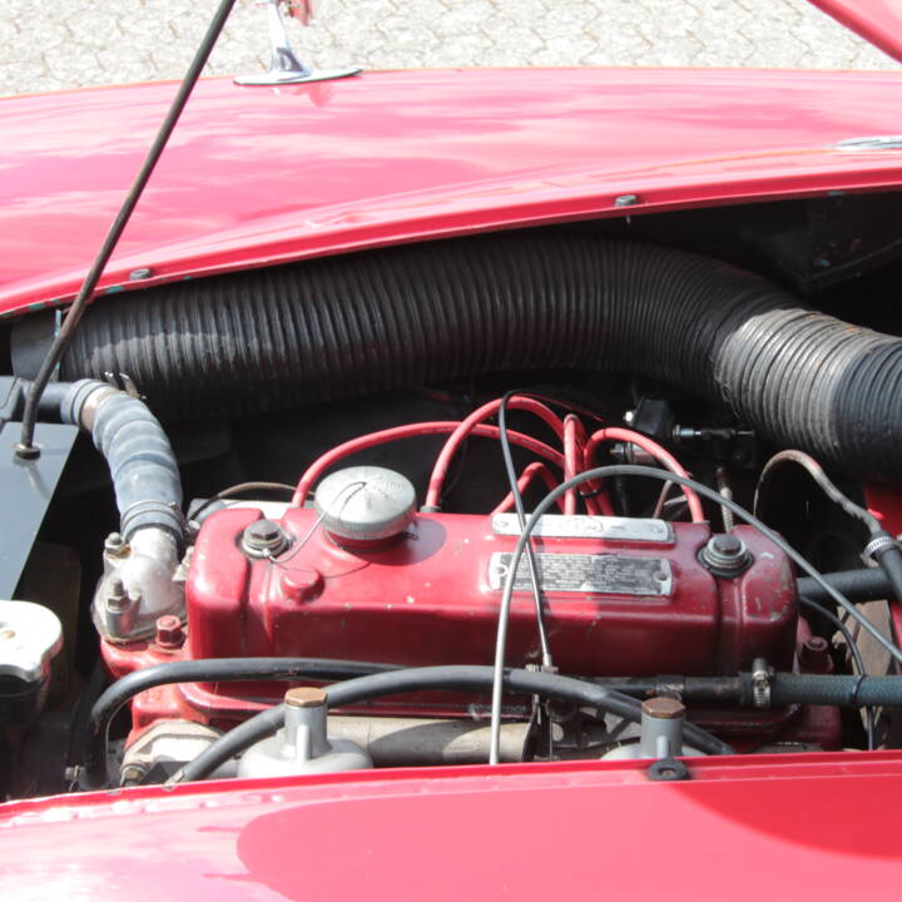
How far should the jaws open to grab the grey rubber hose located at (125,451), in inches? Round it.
2in
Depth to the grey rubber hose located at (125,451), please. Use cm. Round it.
137cm
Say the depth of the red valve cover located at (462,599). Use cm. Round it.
127cm
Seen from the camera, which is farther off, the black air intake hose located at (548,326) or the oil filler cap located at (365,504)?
the black air intake hose
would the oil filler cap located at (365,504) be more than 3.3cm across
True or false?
true
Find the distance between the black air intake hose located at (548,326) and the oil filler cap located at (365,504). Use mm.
375mm
